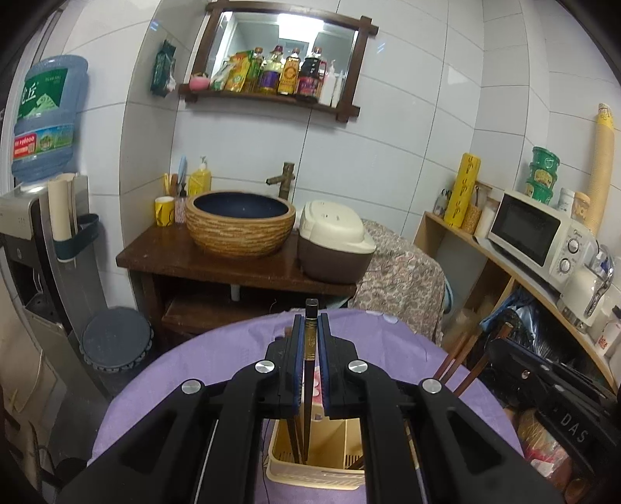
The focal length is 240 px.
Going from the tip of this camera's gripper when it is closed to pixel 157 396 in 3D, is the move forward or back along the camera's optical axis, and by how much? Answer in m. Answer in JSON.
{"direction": "forward", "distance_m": 0.143}

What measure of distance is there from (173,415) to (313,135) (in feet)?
3.42

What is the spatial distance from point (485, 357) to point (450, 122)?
1265mm

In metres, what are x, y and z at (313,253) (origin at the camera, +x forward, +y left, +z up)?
(0.649, -0.006, 0.019)

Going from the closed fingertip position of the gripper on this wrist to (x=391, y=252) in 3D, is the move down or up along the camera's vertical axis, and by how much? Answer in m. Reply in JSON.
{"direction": "up", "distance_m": 0.060}

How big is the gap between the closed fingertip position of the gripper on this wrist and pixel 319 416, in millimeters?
151

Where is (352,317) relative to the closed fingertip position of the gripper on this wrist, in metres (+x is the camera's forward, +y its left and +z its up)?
(0.407, -0.096, -0.097)

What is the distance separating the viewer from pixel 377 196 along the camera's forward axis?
108.3 cm

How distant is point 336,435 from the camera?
0.21 m

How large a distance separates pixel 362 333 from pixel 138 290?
79.9 centimetres

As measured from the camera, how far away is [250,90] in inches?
28.61

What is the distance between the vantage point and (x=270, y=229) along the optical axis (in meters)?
0.68

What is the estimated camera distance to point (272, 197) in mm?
902

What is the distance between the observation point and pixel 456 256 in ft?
3.63

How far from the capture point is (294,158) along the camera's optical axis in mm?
955

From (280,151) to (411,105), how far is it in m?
0.66

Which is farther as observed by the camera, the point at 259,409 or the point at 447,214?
the point at 447,214

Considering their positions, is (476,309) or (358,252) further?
(476,309)

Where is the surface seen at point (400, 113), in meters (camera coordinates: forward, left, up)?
(0.894, -0.414, 0.680)

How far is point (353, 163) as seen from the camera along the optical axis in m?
0.99

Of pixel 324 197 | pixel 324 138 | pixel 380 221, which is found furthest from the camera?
pixel 380 221

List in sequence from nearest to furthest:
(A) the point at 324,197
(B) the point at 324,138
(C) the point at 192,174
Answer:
(C) the point at 192,174 < (B) the point at 324,138 < (A) the point at 324,197

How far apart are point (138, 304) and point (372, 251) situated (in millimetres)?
874

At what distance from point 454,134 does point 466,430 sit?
135.5 centimetres

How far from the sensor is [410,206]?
1126 millimetres

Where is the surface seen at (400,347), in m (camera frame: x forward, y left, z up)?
(0.484, -0.202, -0.195)
